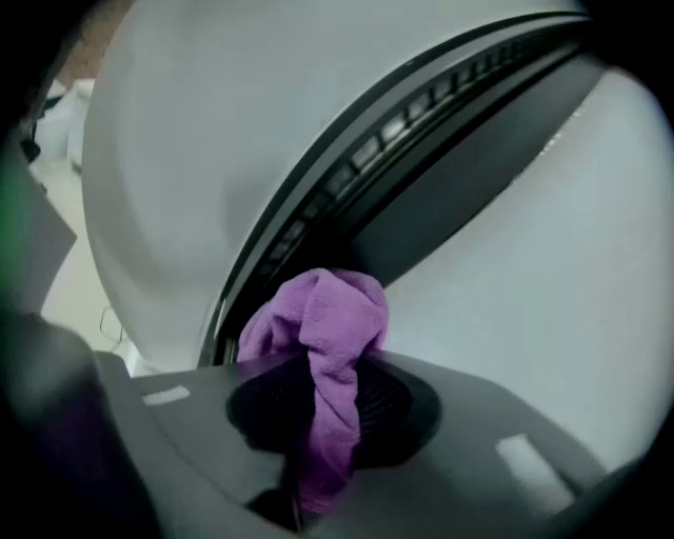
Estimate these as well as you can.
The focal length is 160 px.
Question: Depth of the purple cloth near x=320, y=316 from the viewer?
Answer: about 0.08 meters

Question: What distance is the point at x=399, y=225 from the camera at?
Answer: about 0.08 meters

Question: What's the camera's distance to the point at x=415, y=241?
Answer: about 0.09 meters

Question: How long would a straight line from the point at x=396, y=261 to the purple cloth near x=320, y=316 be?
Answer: about 0.06 meters

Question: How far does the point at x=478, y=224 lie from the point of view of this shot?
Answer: about 0.08 meters

